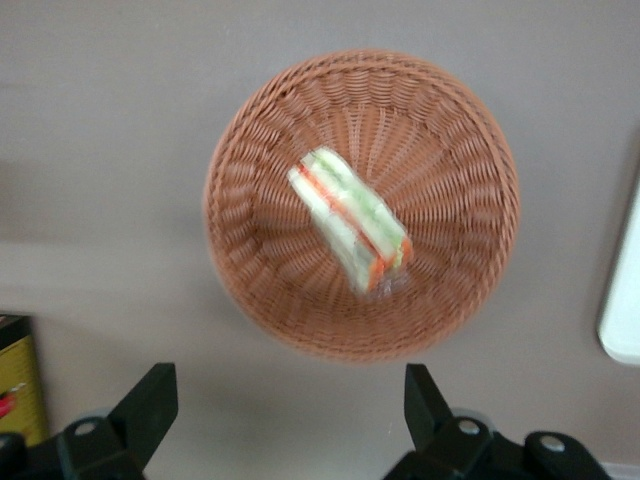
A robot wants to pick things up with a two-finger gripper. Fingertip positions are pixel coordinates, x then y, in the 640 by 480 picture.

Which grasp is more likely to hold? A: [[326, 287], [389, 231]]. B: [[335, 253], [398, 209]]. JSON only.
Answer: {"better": "B", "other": "finger_hits_object"}

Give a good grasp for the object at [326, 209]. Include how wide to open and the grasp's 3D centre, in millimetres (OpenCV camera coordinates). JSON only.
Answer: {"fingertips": [[333, 249], [393, 204]], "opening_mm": 62, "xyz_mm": [34, -15, 324]}

